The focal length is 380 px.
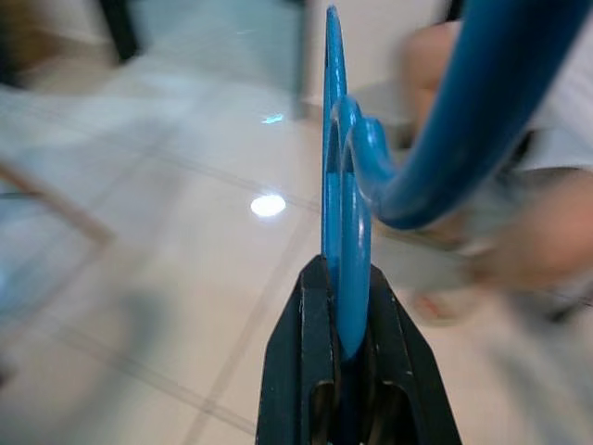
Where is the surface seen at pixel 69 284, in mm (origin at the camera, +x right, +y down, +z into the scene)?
(-517, 151, 847)

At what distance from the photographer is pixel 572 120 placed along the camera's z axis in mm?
542

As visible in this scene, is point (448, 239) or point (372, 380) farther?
point (448, 239)

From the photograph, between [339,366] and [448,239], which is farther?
[448,239]

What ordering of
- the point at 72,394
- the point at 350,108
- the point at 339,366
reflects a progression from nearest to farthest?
the point at 339,366, the point at 350,108, the point at 72,394

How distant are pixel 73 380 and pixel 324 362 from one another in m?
0.907

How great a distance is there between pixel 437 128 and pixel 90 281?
3.110ft

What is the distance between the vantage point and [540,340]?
80.6cm

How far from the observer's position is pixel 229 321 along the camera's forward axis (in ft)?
2.634

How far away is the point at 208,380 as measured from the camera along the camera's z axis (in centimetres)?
74.4

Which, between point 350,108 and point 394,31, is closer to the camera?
point 350,108

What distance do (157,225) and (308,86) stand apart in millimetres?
578

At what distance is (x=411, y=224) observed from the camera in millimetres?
62

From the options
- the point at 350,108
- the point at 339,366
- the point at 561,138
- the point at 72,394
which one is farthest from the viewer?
the point at 72,394

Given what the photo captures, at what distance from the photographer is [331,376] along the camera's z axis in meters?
0.062

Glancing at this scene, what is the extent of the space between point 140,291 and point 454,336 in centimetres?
69.6

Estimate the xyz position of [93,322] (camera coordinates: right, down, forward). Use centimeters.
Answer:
(-44.1, 22.7, 80.8)

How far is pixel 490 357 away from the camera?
30.83 inches

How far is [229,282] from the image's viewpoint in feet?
2.789

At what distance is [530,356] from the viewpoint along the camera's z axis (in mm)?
788

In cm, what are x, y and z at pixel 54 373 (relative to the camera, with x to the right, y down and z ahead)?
(-50.7, 32.5, 78.0)

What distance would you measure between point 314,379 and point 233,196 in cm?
95.8

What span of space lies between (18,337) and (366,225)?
0.985m
